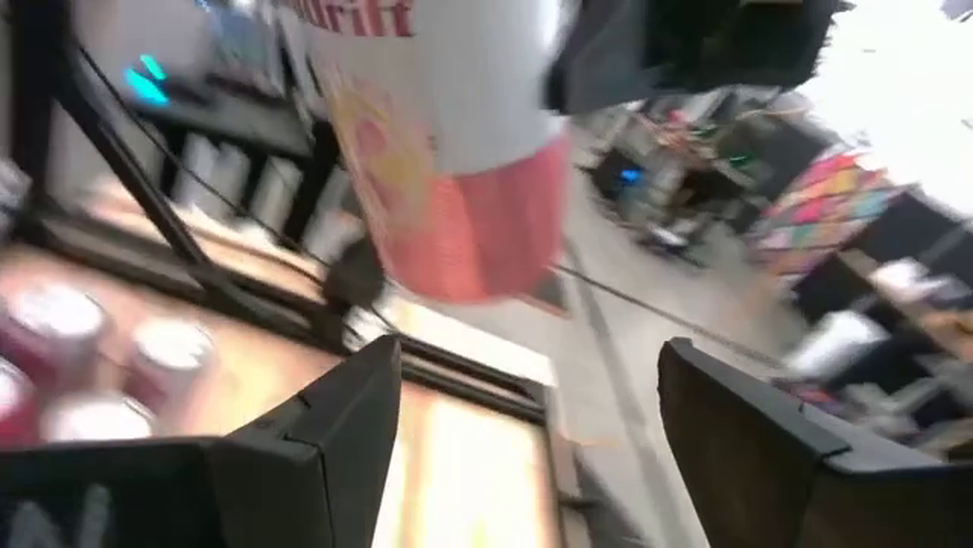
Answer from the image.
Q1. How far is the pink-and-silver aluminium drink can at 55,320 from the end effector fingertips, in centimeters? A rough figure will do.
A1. The gap is 42 cm.

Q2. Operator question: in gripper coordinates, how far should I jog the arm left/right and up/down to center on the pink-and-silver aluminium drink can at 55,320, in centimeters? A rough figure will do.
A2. Shift 34 cm to the left and 10 cm down.

